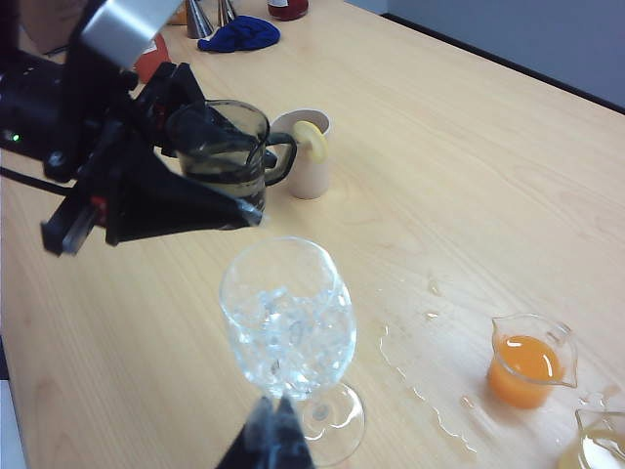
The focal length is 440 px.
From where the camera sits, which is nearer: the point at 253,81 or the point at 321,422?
the point at 321,422

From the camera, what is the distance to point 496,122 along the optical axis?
63.7cm

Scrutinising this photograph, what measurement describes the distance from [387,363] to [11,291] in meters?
0.45

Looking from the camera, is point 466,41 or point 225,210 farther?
point 466,41

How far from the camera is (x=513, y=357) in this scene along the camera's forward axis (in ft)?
1.17

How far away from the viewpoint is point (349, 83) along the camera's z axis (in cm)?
75.8

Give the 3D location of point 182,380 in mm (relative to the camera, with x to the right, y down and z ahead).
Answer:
(-130, 140, 425)

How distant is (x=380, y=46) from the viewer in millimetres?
836

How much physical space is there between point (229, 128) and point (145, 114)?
53 mm

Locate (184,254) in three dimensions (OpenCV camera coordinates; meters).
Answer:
(-0.161, 0.026, 0.535)

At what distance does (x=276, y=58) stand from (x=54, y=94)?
0.67 meters

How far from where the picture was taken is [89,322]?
0.48m

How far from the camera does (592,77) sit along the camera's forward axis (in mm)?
1662

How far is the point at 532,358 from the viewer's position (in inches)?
13.98

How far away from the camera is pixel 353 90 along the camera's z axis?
742 mm

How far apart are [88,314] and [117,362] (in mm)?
81

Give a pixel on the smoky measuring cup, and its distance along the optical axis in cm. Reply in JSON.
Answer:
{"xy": [226, 147], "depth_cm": 24.8}
